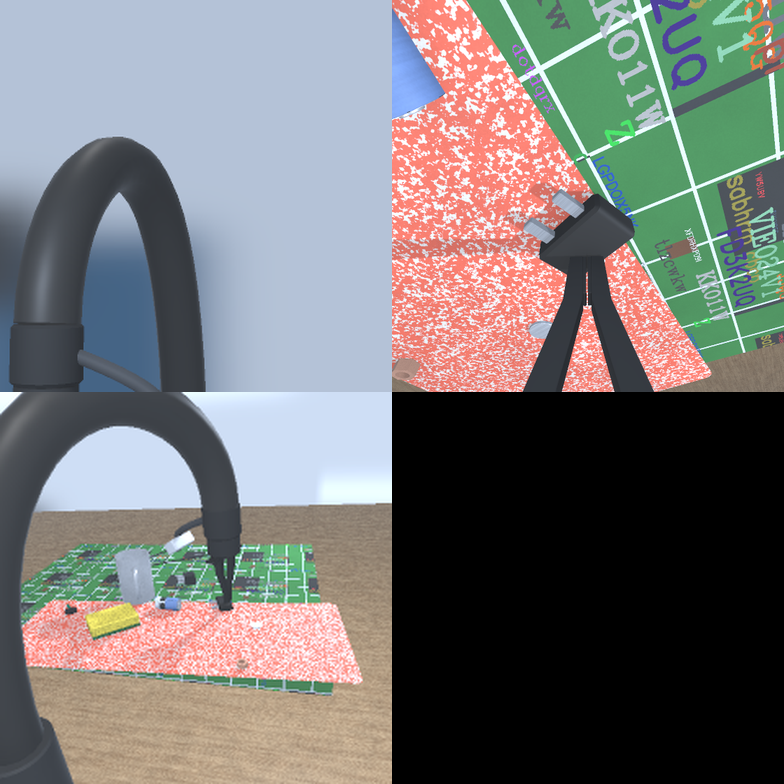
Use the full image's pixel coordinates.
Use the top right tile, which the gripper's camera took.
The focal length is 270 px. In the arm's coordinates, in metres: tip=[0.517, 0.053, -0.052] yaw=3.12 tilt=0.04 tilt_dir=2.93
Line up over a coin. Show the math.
Coin: at (540, 329)
Going straight down, the gripper lands at: (586, 262)
Error right in the image: about -0.032 m
Error up in the image: about -0.081 m
Image right, in the arm's axes = (cos(yaw), sin(yaw)) = (cos(3.12), sin(3.12)) = (-1.000, 0.022)
Image up, in the arm's axes = (-sin(yaw), cos(yaw)) = (-0.022, -1.000)
Move = error right * image right + error up * image up = -0.032 * (-1.000, 0.022) + (-0.081) * (-0.022, -1.000) = (0.034, 0.080) m
Target = tip + move = (0.517, 0.053) + (0.034, 0.080) = (0.551, 0.133) m
Length of the move = sqrt(0.034^2 + 0.080^2) = 0.087 m
Lined up already (within 0.02 m)? 0.087 >= 0.02, so no
